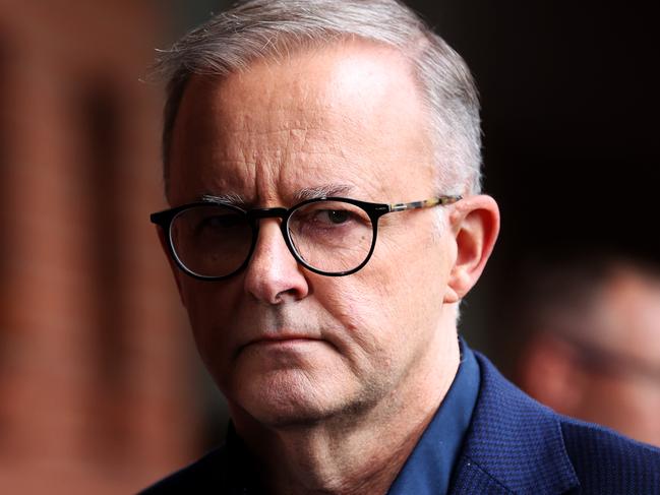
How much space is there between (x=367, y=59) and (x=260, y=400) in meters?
0.86

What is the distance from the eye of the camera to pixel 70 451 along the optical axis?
1844 centimetres

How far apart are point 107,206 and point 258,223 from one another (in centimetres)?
1381

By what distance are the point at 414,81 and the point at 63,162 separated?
11906mm

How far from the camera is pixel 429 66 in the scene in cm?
677

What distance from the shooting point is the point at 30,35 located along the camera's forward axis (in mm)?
17922

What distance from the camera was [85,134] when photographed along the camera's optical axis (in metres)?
19.5

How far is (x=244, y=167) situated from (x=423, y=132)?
452 millimetres

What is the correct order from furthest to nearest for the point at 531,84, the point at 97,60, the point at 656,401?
the point at 531,84
the point at 97,60
the point at 656,401

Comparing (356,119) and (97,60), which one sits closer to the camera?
(356,119)

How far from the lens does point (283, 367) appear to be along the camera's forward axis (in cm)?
617

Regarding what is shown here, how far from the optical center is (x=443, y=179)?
6.62 meters

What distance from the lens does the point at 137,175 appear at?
66.6 ft

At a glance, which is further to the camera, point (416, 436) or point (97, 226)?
point (97, 226)

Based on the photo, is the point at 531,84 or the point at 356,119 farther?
the point at 531,84

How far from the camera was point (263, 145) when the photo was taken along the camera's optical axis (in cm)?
630

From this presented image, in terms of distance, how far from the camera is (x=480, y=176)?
707cm

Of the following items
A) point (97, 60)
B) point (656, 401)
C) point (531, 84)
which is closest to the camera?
point (656, 401)

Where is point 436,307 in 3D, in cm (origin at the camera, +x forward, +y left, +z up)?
(655, -24, -13)

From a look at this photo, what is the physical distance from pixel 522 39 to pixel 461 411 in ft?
49.9

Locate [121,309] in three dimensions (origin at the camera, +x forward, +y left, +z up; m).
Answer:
(20.05, 1.43, -0.42)

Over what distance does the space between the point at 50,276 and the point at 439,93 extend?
11.6 metres

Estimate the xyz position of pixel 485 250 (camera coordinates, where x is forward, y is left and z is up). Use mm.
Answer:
(6859, -364, -7)
